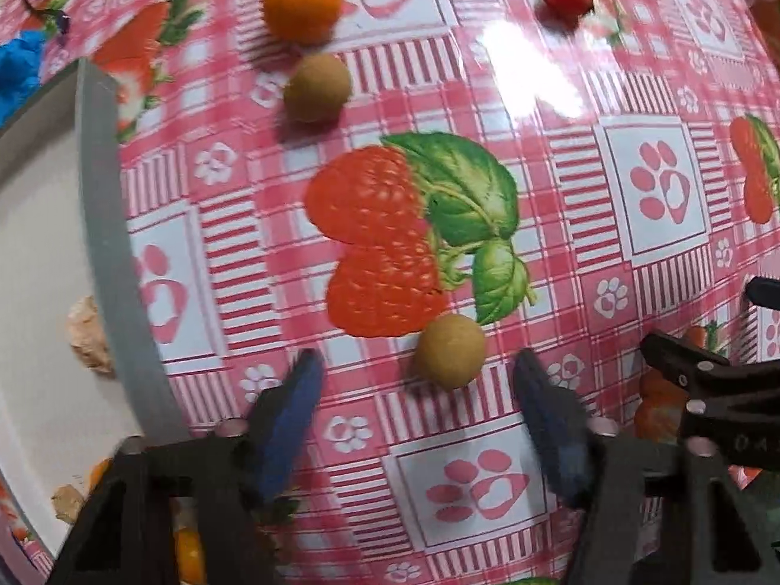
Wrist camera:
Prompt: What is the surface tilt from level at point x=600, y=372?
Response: Approx. 0°

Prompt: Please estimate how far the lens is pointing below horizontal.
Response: Approx. 85°

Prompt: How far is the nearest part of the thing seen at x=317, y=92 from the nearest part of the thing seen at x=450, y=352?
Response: Approx. 8.1 centimeters

